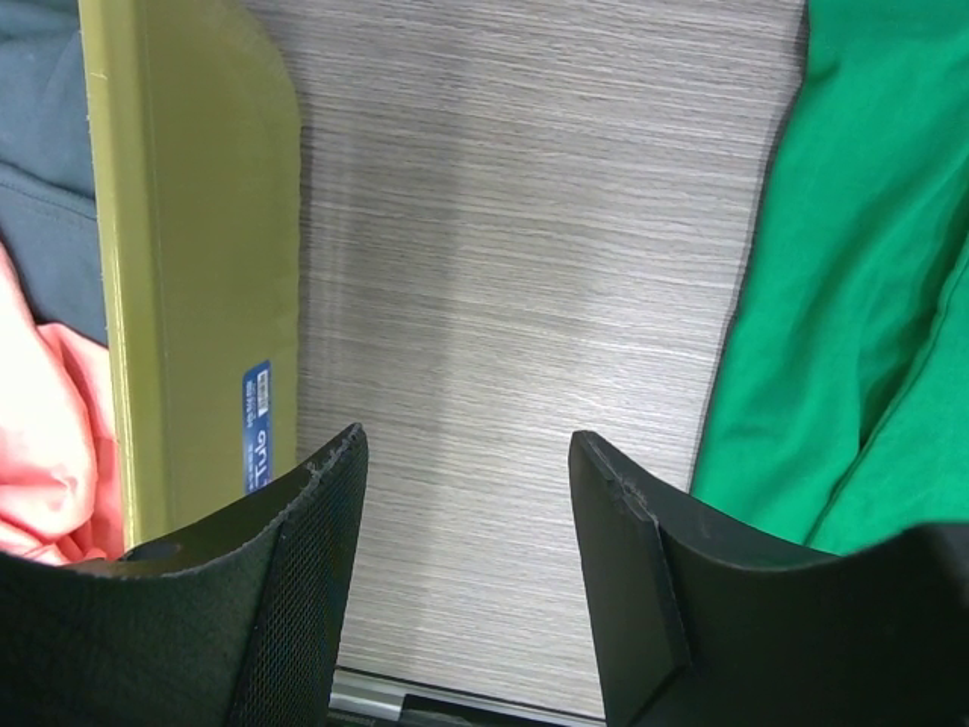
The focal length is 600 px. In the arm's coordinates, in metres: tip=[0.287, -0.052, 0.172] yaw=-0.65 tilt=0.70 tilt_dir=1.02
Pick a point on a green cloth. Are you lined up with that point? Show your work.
Green cloth: at (836, 446)
Spot straight below the gripper: (502, 346)
Gap right in the picture ≈ 0.167 m
Gap up in the picture ≈ -0.046 m
Picture right, in the arm's axes = (cos(yaw), sin(yaw)) = (cos(-0.65), sin(-0.65)) = (0.796, -0.605)
Picture up, in the arm's axes = (-sin(yaw), cos(yaw)) = (0.605, 0.796)
Move = gap right × picture right + gap up × picture up = 0.167 × (0.796, -0.605) + (-0.046) × (0.605, 0.796) = (0.105, -0.138) m
Target = tip + move = (0.287, -0.052) + (0.105, -0.138) = (0.392, -0.190) m
Length of the move = √(0.105² + (-0.138)²) = 0.173 m
Lined up (within 0.02 m)? 0.173 ≥ 0.02, so no
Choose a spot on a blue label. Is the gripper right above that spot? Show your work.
Blue label: at (258, 382)
Spot straight below the gripper: (502, 346)
Gap right in the picture ≈ -0.094 m
Gap up in the picture ≈ -0.004 m
Picture right, in the arm's axes = (cos(yaw), sin(yaw)) = (cos(-0.65), sin(-0.65)) = (0.796, -0.605)
Picture up, in the arm's axes = (-sin(yaw), cos(yaw)) = (0.605, 0.796)
Move = gap right × picture right + gap up × picture up = -0.094 × (0.796, -0.605) + (-0.004) × (0.605, 0.796) = (-0.077, 0.054) m
Target = tip + move = (0.287, -0.052) + (-0.077, 0.054) = (0.210, 0.002) m
Length of the move = √((-0.077)² + 0.054²) = 0.094 m
Lined up (within 0.02 m)? 0.094 ≥ 0.02, so no
